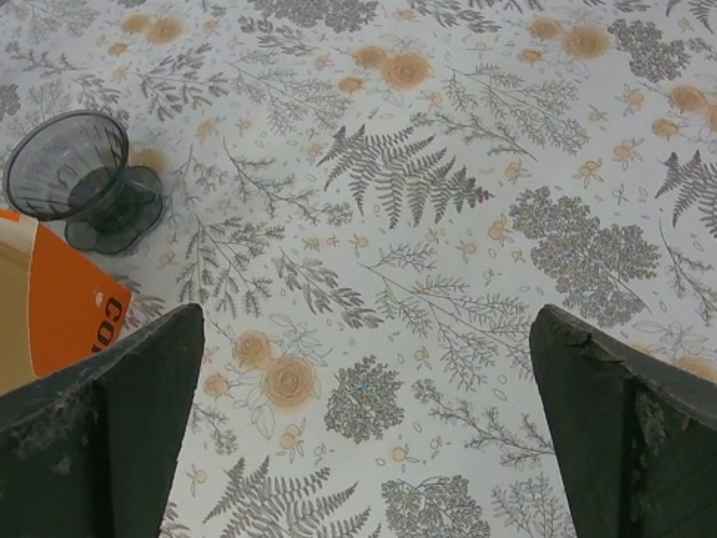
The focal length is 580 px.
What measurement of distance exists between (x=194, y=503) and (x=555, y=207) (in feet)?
1.16

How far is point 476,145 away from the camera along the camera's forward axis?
0.51 m

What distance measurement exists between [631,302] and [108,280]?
40.3 cm

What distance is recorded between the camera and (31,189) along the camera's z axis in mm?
471

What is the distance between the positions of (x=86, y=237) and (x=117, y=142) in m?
0.09

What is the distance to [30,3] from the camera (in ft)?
2.27

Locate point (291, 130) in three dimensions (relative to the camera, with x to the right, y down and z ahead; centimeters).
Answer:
(-6.3, -13.0, 54.4)

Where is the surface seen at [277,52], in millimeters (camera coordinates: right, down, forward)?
(-84, -223, 591)

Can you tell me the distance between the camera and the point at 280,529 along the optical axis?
0.40 meters

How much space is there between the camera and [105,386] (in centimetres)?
9.7

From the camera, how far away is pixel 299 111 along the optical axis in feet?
1.81

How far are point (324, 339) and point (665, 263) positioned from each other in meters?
0.27

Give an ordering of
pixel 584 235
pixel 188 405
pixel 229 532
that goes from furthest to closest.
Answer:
pixel 584 235
pixel 229 532
pixel 188 405

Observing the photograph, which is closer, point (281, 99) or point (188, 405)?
point (188, 405)

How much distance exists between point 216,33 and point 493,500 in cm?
52.8

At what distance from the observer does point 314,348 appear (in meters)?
0.45

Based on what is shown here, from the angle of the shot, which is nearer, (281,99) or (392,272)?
(392,272)

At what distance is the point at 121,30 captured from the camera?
644 millimetres

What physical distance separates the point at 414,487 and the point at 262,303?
0.18 m

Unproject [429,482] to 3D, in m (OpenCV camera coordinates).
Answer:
(0.048, 0.145, 0.397)

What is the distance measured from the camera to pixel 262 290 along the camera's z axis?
0.48 m

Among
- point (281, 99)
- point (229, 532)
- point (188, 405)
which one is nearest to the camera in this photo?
point (188, 405)

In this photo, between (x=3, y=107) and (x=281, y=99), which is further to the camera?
(x=3, y=107)
